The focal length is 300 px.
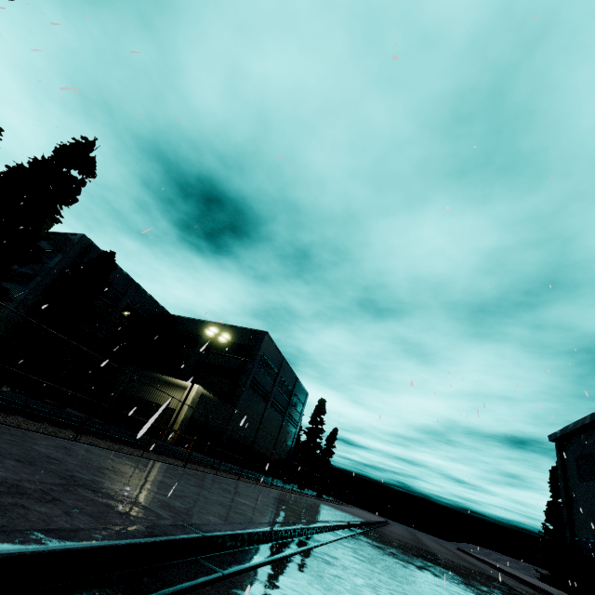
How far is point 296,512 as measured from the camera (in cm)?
1007

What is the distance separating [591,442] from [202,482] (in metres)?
42.3

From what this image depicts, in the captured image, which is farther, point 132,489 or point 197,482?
point 197,482

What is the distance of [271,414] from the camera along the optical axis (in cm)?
4291

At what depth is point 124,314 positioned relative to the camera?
3706 cm

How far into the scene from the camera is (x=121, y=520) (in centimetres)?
308

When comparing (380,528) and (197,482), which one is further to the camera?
(380,528)

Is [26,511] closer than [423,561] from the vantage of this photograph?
Yes

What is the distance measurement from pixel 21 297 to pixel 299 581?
3466 cm

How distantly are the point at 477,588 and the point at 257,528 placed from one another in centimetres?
1115

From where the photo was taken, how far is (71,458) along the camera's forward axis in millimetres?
5176

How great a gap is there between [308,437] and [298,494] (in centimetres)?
4431

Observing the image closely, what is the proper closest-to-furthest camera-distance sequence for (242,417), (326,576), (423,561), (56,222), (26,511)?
(26,511), (326,576), (423,561), (56,222), (242,417)

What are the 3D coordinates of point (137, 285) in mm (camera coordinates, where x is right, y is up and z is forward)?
(-20518, 1487, 38062)

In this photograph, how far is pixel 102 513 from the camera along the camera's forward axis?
3070 millimetres

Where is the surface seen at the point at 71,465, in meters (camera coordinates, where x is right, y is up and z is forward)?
(-3.57, -2.65, 4.69)

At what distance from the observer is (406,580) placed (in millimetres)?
7203

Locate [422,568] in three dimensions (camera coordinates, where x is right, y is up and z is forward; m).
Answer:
(4.37, -9.47, 10.40)

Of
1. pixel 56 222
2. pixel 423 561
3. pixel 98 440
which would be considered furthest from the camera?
pixel 56 222

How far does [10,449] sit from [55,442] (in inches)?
93.8

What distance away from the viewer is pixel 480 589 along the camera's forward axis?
10.5m

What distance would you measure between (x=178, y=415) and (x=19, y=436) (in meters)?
20.3

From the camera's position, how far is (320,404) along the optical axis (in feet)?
240
